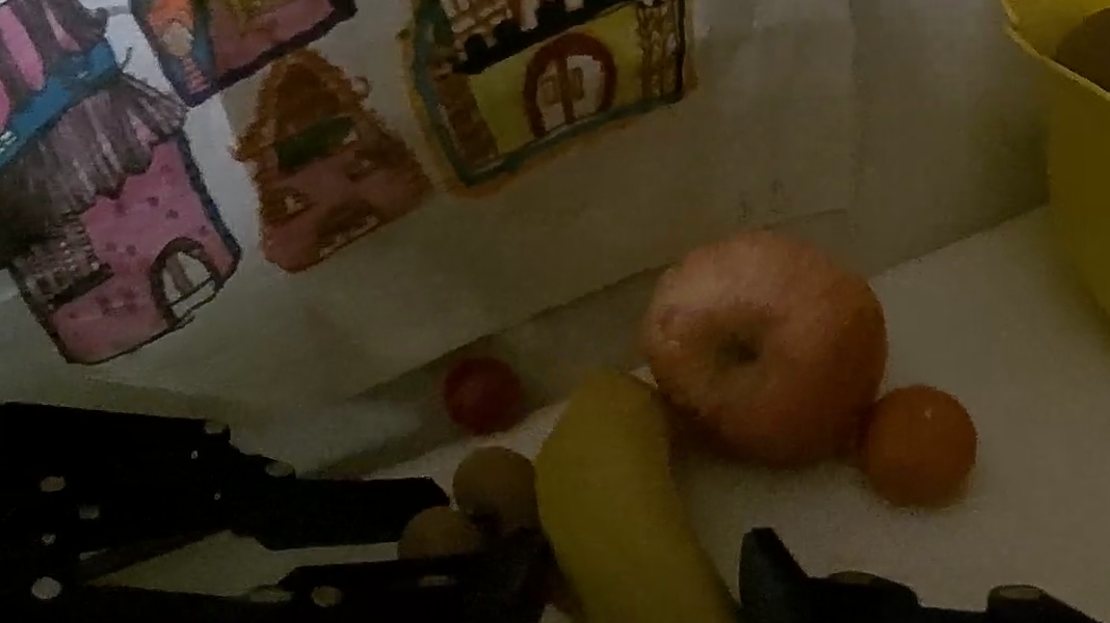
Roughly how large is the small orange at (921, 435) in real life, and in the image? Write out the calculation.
True span ≈ 3.3 cm
Opposite edges: (907, 507), (931, 387)
Span in pixels = √((931 − 907)² + (507 − 387)²) = 122 px
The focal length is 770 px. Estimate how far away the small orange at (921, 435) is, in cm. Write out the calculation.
Distance from the camera = focal length × true span ÷ span in pixels = 770 × 3.3 ÷ 122 = 20.8 cm
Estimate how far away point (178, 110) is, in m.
0.168
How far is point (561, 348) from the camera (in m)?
0.258
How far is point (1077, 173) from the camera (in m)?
0.203
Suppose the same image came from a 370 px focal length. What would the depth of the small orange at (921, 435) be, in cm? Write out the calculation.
Distance from the camera = focal length × true span ÷ span in pixels = 370 × 3.3 ÷ 122 = 10.0 cm
